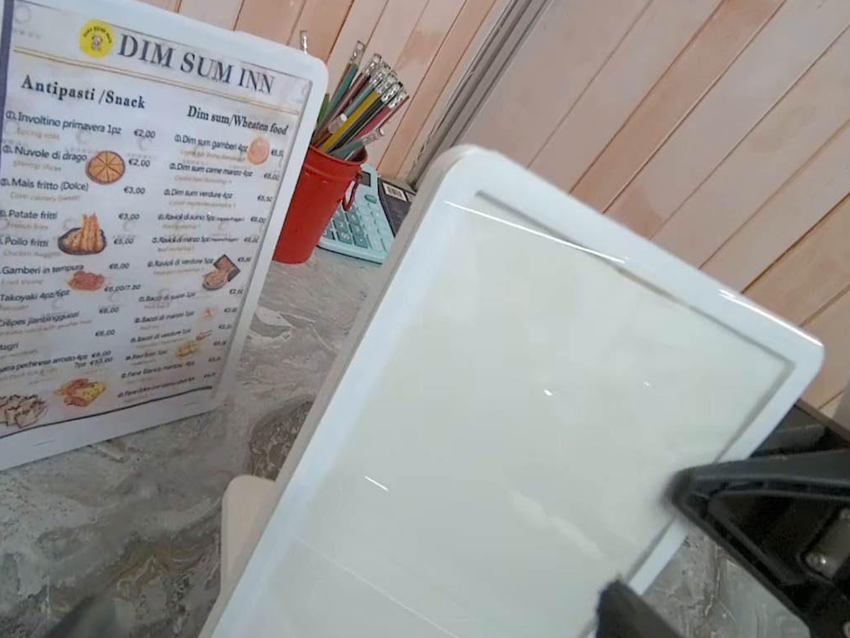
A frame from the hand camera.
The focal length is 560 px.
If the camera wanted to lean toward the DIM SUM INN menu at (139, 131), which way would it lean, right or left? Answer in JSON.
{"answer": "left"}
Which direction, left or right, would the DIM SUM INN menu travel in this view if relocated to the gripper's other side? Answer in JSON.
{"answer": "right"}
